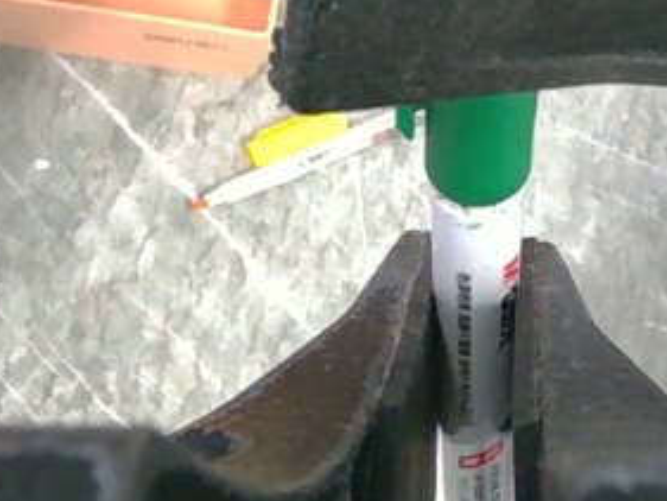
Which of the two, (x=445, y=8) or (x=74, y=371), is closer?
(x=445, y=8)

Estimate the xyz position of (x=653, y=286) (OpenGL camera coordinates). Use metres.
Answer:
(0.148, -0.017, -0.461)

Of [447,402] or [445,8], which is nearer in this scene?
[445,8]

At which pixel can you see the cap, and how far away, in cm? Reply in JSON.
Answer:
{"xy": [478, 146], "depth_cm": 9.7}

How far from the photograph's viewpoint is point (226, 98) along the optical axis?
1.450ft

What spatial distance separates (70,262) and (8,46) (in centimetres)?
9.1

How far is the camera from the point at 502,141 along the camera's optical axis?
0.318 ft

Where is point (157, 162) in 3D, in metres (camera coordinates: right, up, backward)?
(-0.068, 0.036, -0.430)

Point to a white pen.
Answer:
[475,354]

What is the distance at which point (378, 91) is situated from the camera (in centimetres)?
7.6

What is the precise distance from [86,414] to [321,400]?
32.8 centimetres

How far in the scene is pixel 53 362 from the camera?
15.92 inches

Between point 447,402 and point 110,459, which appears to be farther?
point 447,402

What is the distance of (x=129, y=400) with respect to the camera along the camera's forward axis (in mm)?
406

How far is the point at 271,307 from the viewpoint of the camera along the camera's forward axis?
424 millimetres

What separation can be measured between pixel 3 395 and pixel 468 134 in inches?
13.13

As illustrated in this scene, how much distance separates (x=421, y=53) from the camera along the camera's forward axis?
7.5 centimetres

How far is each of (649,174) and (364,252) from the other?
147 millimetres

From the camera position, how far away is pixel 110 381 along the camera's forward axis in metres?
0.406
